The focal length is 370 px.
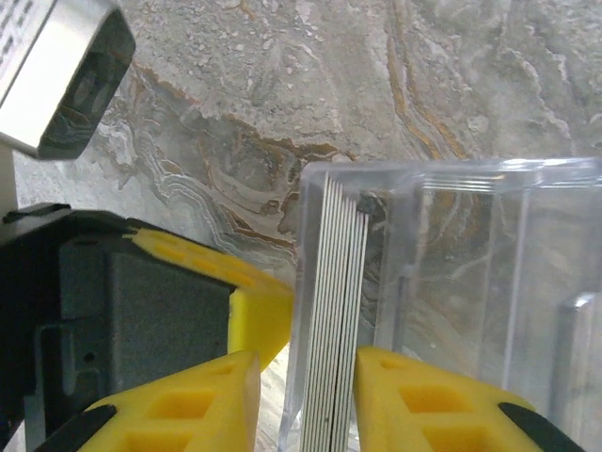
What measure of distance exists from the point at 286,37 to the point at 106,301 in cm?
12.9

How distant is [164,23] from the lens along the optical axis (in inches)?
7.75

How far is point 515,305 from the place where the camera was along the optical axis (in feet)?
0.386

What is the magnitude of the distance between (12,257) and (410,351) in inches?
4.81

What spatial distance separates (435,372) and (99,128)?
22.8cm

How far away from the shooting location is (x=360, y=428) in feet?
0.278

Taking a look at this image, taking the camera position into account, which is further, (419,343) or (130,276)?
(419,343)

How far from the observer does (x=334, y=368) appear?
0.095 metres

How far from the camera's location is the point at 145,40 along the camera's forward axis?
0.204m

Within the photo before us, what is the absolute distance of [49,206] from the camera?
0.141 m

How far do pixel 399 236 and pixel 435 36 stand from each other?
2.89 inches

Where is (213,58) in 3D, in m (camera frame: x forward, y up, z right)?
(0.180, 0.082, -0.043)

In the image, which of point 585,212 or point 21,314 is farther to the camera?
point 585,212

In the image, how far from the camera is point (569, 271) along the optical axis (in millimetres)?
111

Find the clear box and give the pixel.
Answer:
(470, 245)

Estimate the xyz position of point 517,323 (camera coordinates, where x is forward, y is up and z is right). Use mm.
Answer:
(117, -31, 69)

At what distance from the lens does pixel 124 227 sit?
12.0 centimetres

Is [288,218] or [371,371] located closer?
[371,371]
